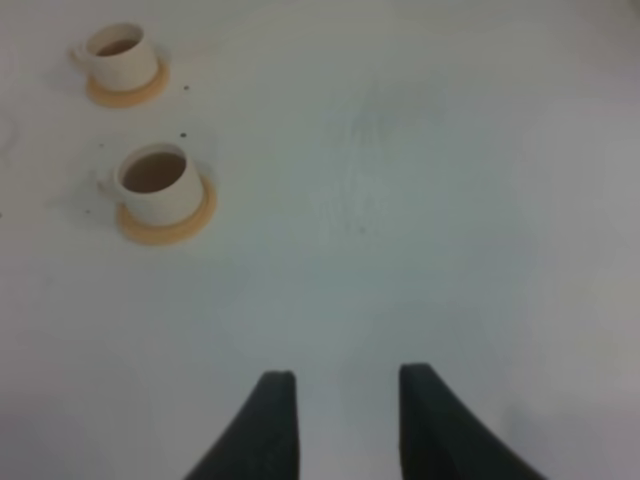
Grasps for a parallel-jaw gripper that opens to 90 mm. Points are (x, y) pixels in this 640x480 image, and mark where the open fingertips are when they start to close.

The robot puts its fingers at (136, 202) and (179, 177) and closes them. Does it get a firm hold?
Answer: No

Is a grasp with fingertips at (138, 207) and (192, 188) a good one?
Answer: No

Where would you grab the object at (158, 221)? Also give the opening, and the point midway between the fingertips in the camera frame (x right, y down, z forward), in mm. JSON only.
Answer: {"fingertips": [[113, 214], [213, 176]], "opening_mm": 81, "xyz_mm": [-120, -38, 472]}

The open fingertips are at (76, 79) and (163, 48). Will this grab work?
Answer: Yes

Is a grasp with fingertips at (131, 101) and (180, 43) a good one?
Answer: No

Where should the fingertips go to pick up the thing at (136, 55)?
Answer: [[75, 79], [165, 50]]

